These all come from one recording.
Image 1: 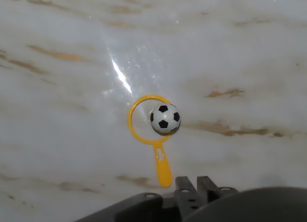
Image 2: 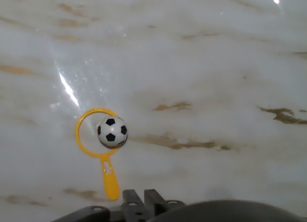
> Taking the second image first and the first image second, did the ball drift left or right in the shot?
right
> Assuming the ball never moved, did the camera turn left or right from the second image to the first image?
left
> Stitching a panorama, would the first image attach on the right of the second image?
no
